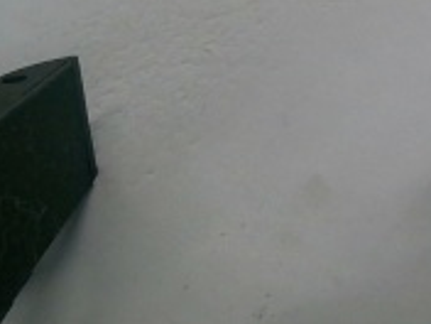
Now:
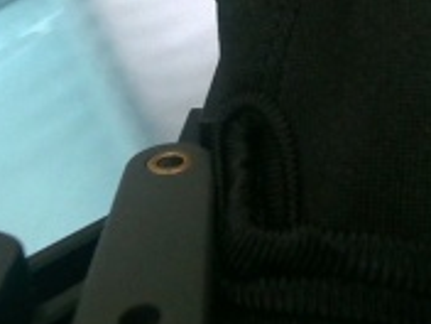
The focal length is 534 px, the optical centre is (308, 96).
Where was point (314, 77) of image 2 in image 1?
out of view
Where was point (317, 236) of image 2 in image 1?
moved
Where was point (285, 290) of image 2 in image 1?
moved
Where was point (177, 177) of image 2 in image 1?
on the gripper
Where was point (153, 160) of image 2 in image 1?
on the gripper
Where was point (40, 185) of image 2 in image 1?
out of view
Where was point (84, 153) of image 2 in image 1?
out of view
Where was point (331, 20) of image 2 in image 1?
out of view
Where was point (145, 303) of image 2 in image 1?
on the gripper
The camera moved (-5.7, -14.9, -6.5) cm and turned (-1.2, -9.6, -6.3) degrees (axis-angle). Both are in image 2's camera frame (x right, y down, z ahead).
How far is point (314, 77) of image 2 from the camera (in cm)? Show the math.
Match in image 1: out of view, so can't triangulate
Estimated depth ≈ 7.5 cm
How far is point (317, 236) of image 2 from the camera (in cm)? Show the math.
Match in image 1: it moved, so can't triangulate
Estimated depth ≈ 6.7 cm
